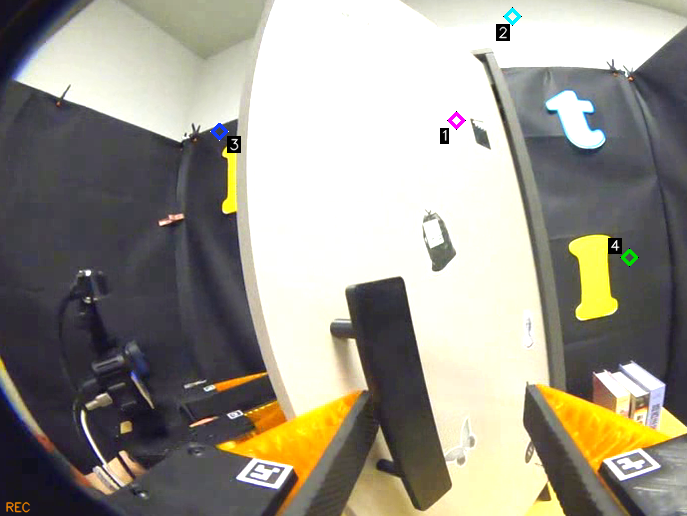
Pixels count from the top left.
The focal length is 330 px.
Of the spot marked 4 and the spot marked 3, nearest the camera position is the spot marked 4.
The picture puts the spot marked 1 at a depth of 0.288 m.
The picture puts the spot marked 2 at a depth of 1.031 m.
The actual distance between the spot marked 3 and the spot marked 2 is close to 1.602 m.
